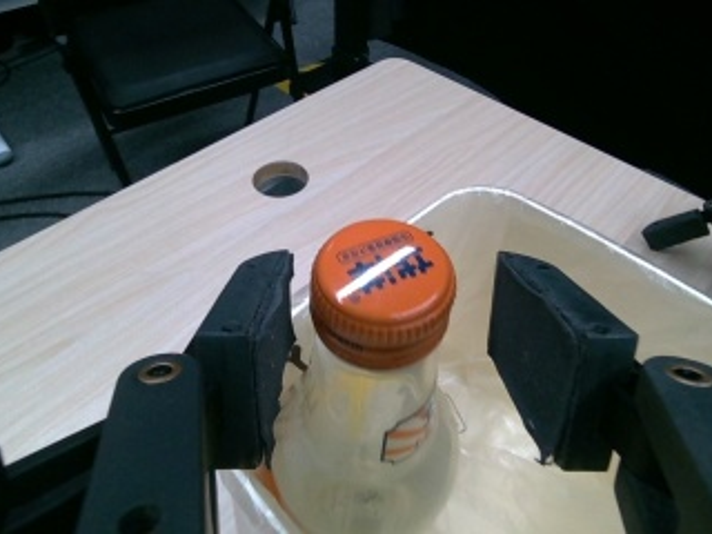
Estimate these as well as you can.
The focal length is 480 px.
Need the closer of the white tub at (570, 239) and the orange cap at (383, 285) to the camera.
Answer:
The orange cap
Need the closer of point (410, 143) and point (639, 468) to the camera.
Answer:
Point (639, 468)
Need the closer of point (390, 23) and point (294, 172) to the camera.
Answer:
Point (294, 172)
Need the closer of point (325, 337) and point (181, 374) to the camera.
Answer:
Point (181, 374)
